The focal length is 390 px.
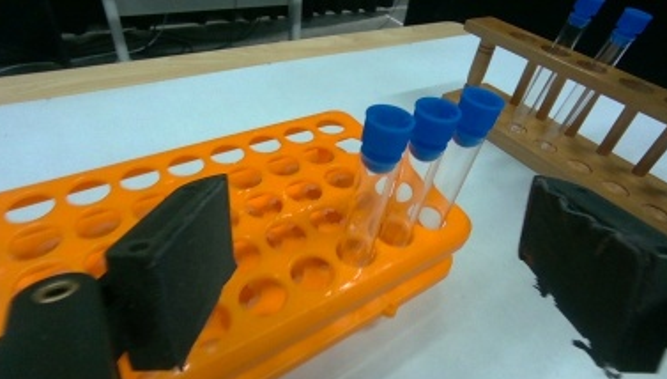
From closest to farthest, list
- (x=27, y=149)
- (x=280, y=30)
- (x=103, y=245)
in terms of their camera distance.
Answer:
(x=103, y=245), (x=27, y=149), (x=280, y=30)

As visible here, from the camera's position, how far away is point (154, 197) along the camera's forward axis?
18.3 cm

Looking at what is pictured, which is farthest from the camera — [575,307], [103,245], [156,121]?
[156,121]

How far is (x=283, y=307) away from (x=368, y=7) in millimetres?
2708

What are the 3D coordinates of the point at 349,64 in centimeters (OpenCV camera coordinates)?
(1.8, -14.0, 43.0)

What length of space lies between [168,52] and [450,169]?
6.314 ft

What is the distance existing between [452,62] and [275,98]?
237mm

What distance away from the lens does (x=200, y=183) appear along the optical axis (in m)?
0.092

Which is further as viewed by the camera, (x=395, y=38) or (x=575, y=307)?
(x=395, y=38)

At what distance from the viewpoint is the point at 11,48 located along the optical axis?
4.657 ft

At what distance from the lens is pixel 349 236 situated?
0.526ft

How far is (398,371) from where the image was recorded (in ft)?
0.589

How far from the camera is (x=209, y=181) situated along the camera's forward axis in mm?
93

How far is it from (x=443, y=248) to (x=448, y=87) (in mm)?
280

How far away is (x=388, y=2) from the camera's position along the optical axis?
259.1 centimetres

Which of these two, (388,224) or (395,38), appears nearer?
(388,224)

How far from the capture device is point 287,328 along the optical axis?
141 mm

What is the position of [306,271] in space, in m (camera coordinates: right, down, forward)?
(-0.011, 0.035, 0.163)

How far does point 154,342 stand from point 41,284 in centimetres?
2.0

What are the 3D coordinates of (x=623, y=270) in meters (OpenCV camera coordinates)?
(0.050, 0.014, 0.065)

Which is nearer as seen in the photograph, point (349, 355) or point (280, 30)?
point (349, 355)

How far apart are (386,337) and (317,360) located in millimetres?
36

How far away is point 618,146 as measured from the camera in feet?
1.167
